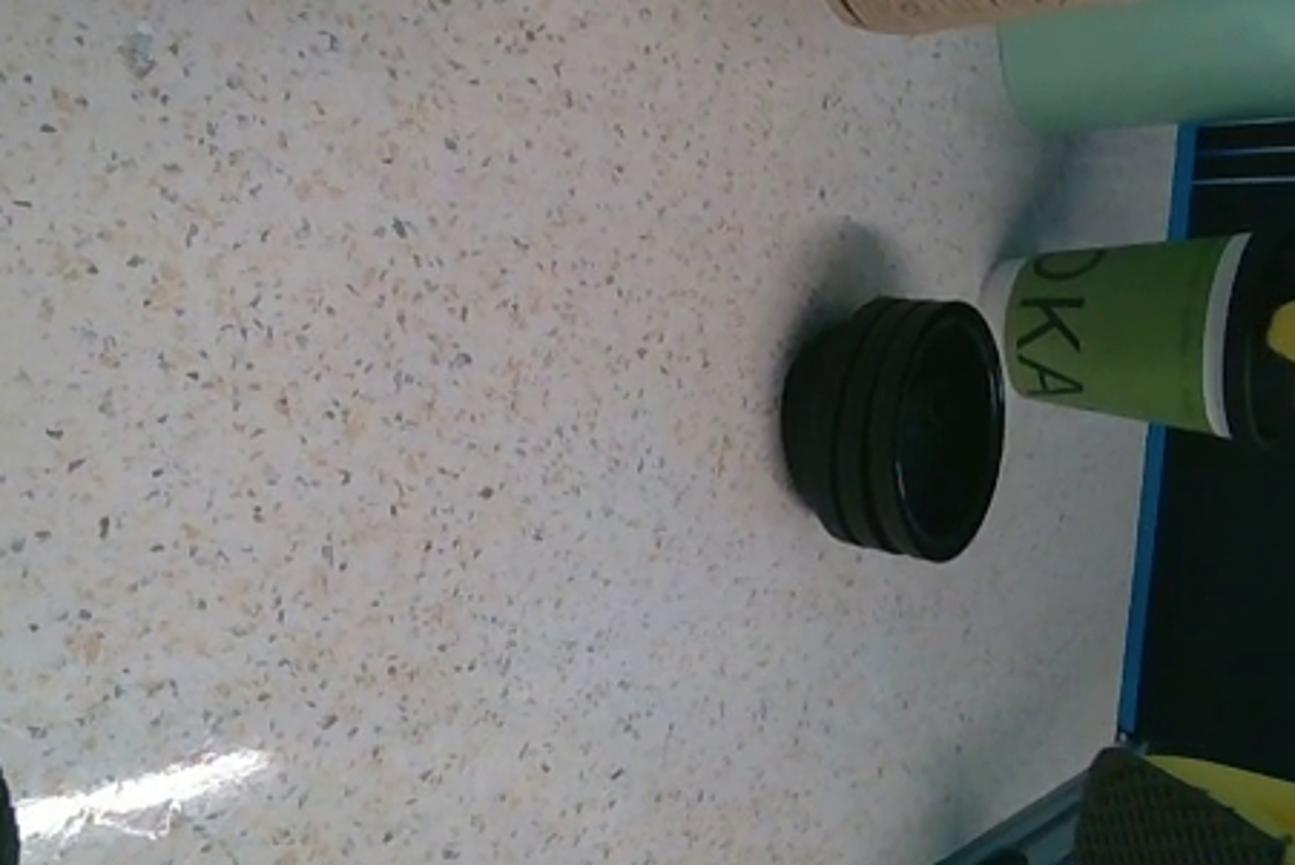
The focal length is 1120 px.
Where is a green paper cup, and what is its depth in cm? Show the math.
Position in the image: (1149, 334)
Edges: (1137, 245), (1153, 419)
Size in pixels = √((1153 - 1137)² + (419 - 245)²) = 175 px
Physical size ≈ 7.1 cm
Depth = focal length · physical size / size in pixels = 1120 · 7.1 / 175 = 45.4 cm
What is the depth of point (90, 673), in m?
0.225
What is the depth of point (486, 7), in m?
0.282
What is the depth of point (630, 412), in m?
0.335
